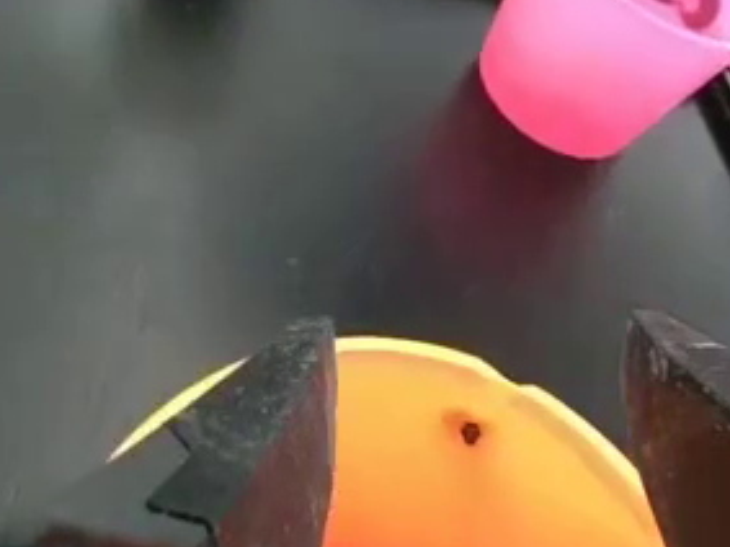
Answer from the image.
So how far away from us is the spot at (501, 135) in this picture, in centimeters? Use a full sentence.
The spot at (501, 135) has a depth from the camera of 48.9 cm.
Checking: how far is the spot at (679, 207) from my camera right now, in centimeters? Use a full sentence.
The spot at (679, 207) is at a depth of 51.4 cm.
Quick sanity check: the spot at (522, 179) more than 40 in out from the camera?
No.
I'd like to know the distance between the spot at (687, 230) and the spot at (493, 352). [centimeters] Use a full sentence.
Taking depth into account, the spot at (687, 230) and the spot at (493, 352) are 18.0 cm apart.
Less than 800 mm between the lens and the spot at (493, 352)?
Yes.
